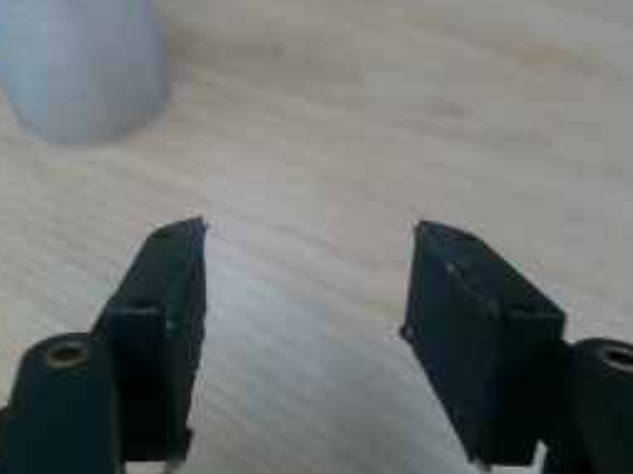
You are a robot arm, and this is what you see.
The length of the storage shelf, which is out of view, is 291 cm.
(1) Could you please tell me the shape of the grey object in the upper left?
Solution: Roughly cylindrical
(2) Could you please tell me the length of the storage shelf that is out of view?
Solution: 291 cm
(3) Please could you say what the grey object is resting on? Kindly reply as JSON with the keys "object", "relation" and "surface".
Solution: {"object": "grey object", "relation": "on", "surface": "wood-grain surface"}
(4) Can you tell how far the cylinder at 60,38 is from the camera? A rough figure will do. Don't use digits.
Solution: eighteen centimetres
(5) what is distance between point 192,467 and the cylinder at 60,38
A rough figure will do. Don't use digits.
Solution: fifteen centimetres
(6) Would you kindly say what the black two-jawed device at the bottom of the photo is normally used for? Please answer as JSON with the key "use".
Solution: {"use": "gripping and holding objects"}
